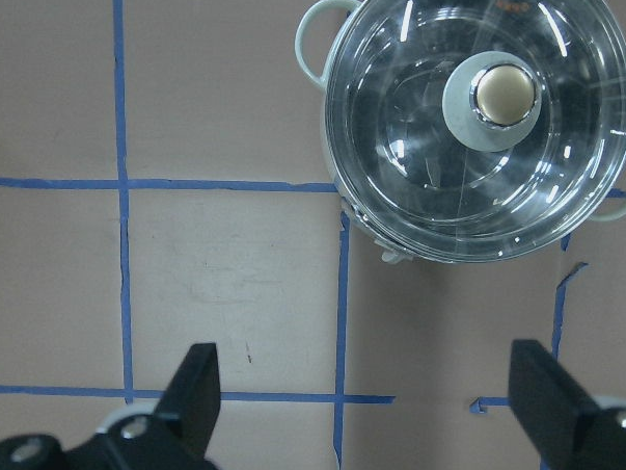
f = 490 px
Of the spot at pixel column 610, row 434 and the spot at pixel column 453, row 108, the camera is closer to the spot at pixel column 610, row 434.
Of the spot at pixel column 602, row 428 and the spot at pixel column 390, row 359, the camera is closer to the spot at pixel column 602, row 428.
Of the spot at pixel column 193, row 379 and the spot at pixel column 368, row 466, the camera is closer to the spot at pixel column 193, row 379.
